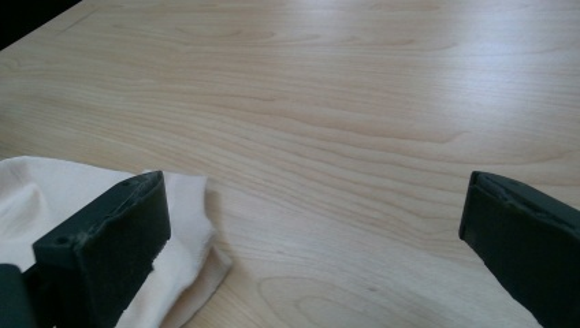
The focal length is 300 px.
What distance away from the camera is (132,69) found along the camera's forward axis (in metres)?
0.32

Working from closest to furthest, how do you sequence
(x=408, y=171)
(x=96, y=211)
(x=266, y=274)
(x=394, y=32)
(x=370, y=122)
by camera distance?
1. (x=96, y=211)
2. (x=266, y=274)
3. (x=408, y=171)
4. (x=370, y=122)
5. (x=394, y=32)

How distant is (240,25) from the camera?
33.0cm

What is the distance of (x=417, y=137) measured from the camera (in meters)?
0.18

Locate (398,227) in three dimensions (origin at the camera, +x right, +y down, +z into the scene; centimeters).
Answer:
(5.6, 3.3, 15.2)

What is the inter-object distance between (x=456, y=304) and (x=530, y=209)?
7.9cm

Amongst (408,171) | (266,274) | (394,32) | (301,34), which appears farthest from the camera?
(301,34)

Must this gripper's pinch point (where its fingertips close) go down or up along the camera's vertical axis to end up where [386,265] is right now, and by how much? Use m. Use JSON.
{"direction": "down", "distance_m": 0.042}

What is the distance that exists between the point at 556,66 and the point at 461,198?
13.2 centimetres

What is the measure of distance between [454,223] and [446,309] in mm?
42

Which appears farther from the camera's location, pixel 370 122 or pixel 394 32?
pixel 394 32

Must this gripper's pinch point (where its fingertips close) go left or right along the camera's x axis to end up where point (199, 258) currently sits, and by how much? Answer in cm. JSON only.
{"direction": "left", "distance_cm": 5.1}

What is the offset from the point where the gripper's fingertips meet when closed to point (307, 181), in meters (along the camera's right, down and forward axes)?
(0.002, 0.004, 0.069)

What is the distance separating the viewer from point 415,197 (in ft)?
0.53

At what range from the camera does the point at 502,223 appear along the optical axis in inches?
2.89

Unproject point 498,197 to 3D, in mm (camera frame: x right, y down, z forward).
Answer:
(53, 9, 74)

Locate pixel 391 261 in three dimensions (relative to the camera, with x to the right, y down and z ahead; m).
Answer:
(0.049, 0.047, 0.142)

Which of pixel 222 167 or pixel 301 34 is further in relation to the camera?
pixel 301 34

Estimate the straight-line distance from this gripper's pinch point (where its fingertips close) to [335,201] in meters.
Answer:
0.06

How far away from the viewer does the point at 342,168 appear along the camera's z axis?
0.18 m

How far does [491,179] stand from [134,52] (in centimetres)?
37.5

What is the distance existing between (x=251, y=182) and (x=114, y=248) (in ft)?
0.41

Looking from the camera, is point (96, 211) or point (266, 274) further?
point (266, 274)

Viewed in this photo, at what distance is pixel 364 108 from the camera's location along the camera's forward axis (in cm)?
21.0

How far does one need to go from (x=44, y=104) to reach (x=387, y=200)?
1.155 feet

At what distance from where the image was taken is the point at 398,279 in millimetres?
137

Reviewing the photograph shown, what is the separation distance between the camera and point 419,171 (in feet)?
0.56
